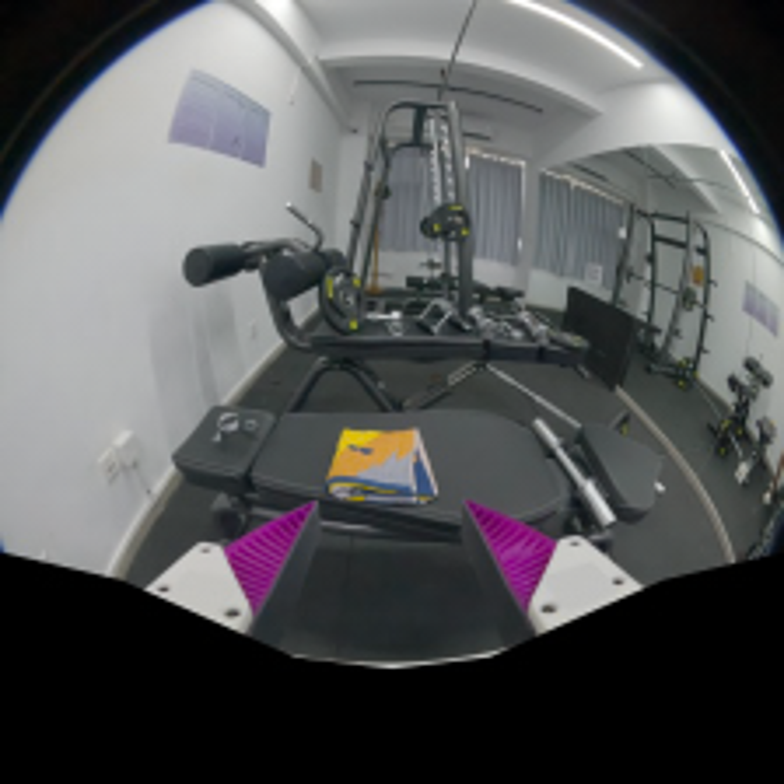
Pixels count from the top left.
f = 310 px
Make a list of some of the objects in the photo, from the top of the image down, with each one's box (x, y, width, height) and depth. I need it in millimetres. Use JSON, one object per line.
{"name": "grey curtain", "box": [378, 150, 144, 112], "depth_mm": 3983}
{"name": "grey curtain", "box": [536, 175, 90, 115], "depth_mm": 4138}
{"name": "black weight plate", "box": [318, 266, 46, 66], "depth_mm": 1091}
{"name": "black weight bench", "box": [172, 406, 490, 136], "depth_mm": 608}
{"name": "silver metal handle", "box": [532, 420, 84, 108], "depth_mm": 544}
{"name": "folded yellow blue cloth", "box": [326, 430, 112, 74], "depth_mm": 593}

